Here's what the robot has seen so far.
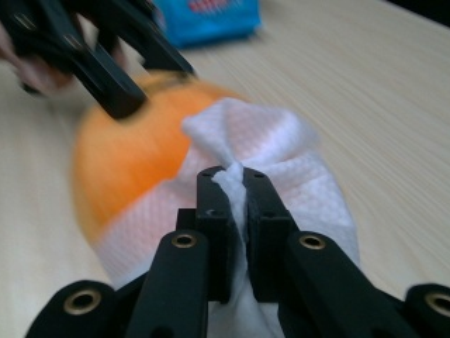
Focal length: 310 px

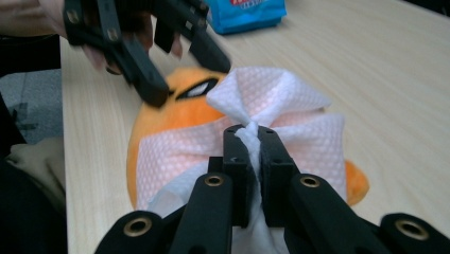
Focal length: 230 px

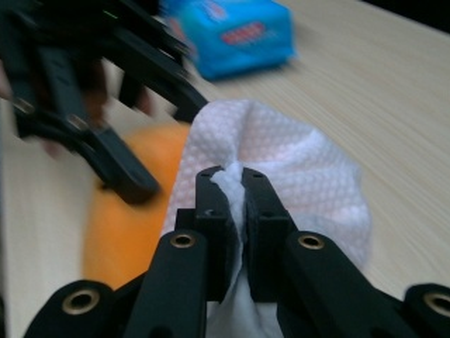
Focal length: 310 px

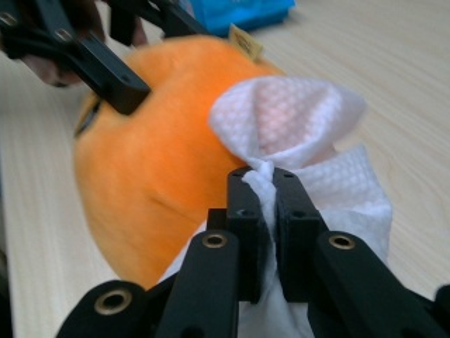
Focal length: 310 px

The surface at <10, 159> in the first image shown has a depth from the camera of 0.23 m.
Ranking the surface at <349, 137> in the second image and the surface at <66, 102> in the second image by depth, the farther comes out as the surface at <66, 102> in the second image.
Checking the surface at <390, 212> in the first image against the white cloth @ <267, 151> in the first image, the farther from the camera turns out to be the surface at <390, 212> in the first image.
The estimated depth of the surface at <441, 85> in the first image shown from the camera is 0.35 m.
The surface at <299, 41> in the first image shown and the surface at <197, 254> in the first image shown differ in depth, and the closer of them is the surface at <197, 254> in the first image shown.
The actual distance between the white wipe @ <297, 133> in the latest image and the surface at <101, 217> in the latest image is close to 0.09 m.
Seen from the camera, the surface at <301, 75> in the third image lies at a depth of 0.38 m.
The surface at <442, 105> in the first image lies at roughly 0.33 m from the camera.
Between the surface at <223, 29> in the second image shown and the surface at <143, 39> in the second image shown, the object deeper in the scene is the surface at <223, 29> in the second image shown.
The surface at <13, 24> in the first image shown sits 0.14 m from the camera.
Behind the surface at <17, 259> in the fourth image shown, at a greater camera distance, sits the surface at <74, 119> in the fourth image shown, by 0.09 m.
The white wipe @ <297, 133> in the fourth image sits 0.13 m from the camera.
